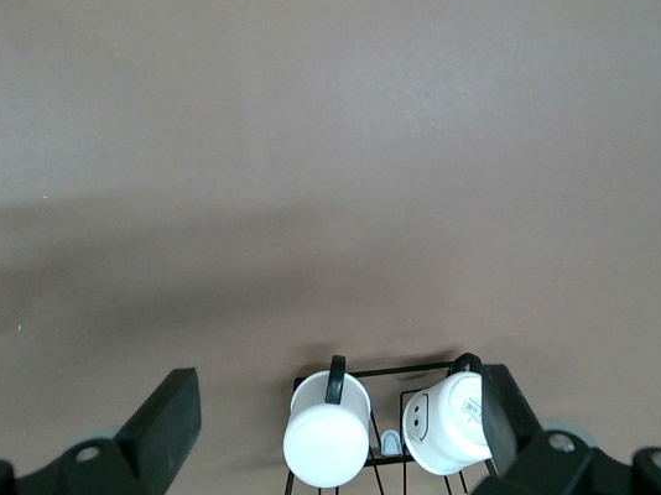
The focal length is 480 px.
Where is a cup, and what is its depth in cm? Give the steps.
Position in the image: (327, 442)
Edge pixels: (290, 419), (368, 424)
Apparent span = sqrt((368 - 290)^2 + (424 - 419)^2) = 78 px
True span: about 8.0 cm
Distance from the camera = focal length * true span / apparent span = 480 * 8.0 / 78 = 49.2 cm
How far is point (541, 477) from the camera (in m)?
0.092
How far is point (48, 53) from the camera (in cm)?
56.0
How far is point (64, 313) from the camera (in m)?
0.603
